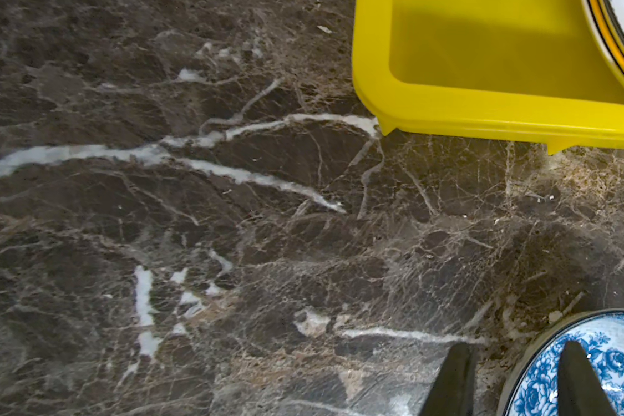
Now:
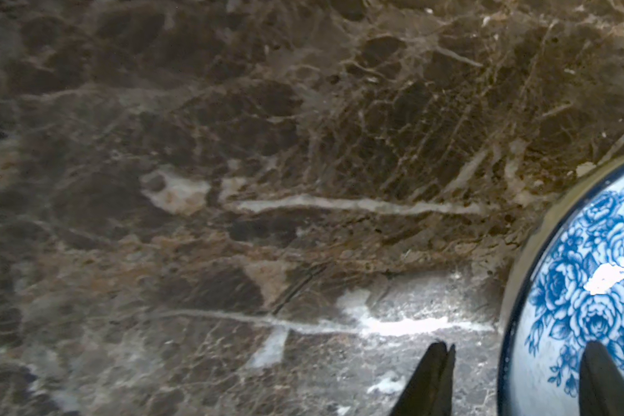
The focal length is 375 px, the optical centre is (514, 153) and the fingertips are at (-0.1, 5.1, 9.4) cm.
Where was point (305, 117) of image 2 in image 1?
[389, 278]
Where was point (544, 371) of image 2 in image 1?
out of view
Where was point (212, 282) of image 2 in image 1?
[319, 382]
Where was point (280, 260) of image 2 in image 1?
[361, 370]
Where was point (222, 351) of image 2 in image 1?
out of view
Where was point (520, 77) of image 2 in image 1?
[515, 254]
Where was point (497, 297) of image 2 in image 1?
[492, 406]
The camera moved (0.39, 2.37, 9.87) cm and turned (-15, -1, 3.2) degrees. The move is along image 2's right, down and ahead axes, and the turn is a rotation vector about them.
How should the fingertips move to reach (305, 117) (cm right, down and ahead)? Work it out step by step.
Match in image 1: (389, 278)
Lens distortion: small
Corrected for the turn = (389, 278) rotated by (15, 1, -3.2) degrees = (407, 181)
Shift in x = 407 - 305 = 102 px
Pixels from centre = 407 - 514 = -107 px
Depth = (focal length * move right - pixels from centre * move ahead) / shift = (375 * 0.39 - (-107) * 9.87) / 102 = (146.25 - (-1056.09)) / 102 = 1202.34 / 102 = 11.8 cm
Right of the camera = (x - centre x) * depth / focal length = (305 - 514) * 11.8 / 375 = -6.6 cm
Down from the camera = (y - centre y) * depth / focal length = (117 - 153) * 11.8 / 375 = -1.1 cm
From the fingertips = (right, down, depth) - fingertips = (-6.6, -1.1, 11.8) - (-0.1, 5.1, 9.4) = (-6.5, -6.2, 2.4) cm
Is that point where the fingertips would close? no
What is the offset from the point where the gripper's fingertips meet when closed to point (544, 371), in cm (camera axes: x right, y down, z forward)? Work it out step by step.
Match in image 1: out of view, so can't triangulate
Estimated depth ~ 13.2 cm
Right of the camera ~ 1.0 cm
Down from the camera ~ 7.2 cm
From the fingertips = (right, down, depth) - fingertips = (1.0, 7.2, 13.2) - (-0.1, 5.1, 9.4) = (1.1, 2.1, 3.8) cm
Is that point where the fingertips would close? no
